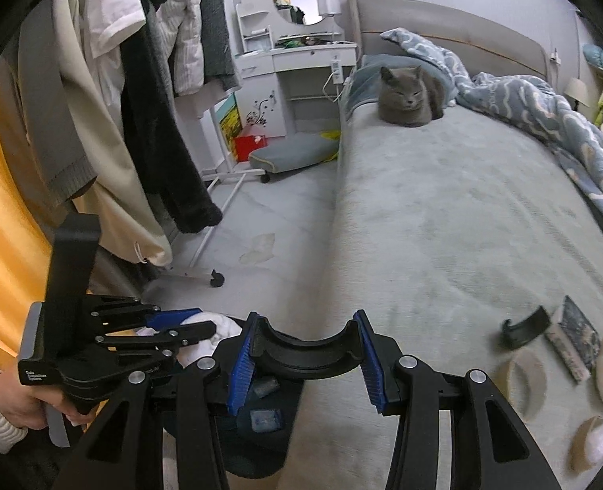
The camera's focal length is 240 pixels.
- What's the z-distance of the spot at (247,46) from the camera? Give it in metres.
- around 1.22 m
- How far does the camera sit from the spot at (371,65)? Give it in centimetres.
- around 73 cm
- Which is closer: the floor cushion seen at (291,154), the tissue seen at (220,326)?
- the tissue
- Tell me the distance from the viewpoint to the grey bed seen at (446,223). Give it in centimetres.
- around 23 cm
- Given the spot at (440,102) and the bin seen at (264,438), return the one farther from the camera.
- the spot at (440,102)
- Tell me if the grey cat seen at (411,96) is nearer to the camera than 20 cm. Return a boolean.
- false
